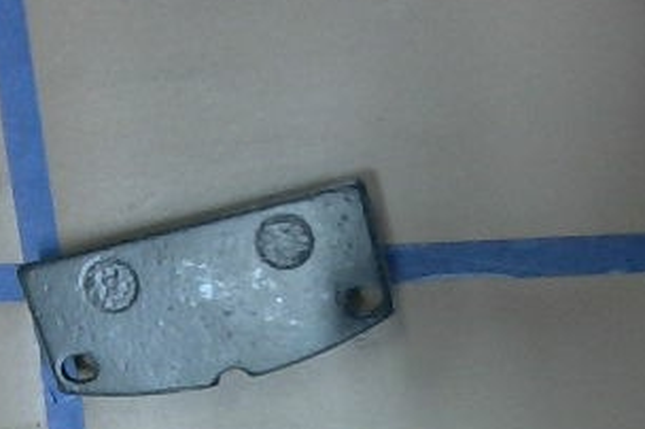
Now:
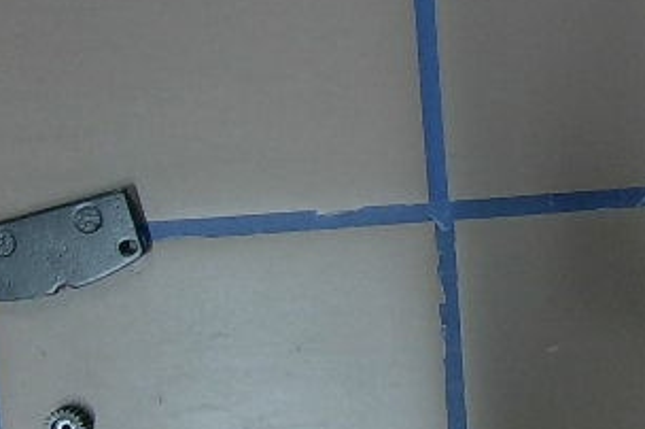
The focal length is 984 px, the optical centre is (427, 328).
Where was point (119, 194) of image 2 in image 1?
[348, 191]
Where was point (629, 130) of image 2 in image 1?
out of view
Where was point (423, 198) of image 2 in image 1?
out of view
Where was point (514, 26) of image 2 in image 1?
out of view
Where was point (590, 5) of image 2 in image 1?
out of view
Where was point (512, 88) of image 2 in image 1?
out of view
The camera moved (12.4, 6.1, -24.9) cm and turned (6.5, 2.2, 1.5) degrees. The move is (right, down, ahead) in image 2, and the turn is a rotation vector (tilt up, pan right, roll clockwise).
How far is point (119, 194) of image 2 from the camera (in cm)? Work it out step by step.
In image 1: (348, 191)
Lens distortion: small
Corrected for the turn = (348, 191) rotated by (-6.5, -2.2, -1.5) degrees = (309, 306)
Shift in x = 309 - 119 = 190 px
Pixels from centre = 309 - 427 = -118 px
Depth = (focal length * move right - pixels from centre * move ahead) / shift = (984 * 12.4 - (-118) * (-24.9)) / 190 = (12201.6 - 2938.2) / 190 = 9263.4 / 190 = 48.8 cm
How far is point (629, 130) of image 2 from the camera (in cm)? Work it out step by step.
In image 1: out of view, so can't triangulate
Estimated depth ~ 49.3 cm
